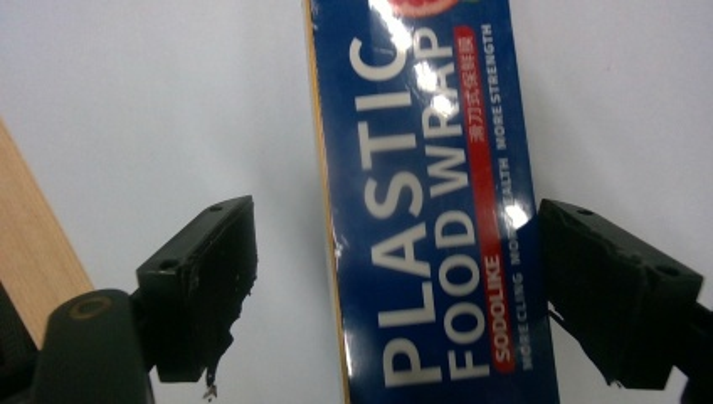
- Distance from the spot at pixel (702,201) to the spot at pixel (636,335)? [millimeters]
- That's roughly 123 mm.
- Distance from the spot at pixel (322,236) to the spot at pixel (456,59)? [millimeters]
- That's roughly 81 mm.
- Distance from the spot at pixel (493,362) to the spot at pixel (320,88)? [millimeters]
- That's roughly 79 mm.
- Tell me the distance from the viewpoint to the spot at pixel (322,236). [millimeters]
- About 144 mm.
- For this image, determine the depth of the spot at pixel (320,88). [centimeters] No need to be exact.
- Around 9 cm.
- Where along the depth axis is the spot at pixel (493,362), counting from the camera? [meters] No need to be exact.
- Depth: 0.09 m.
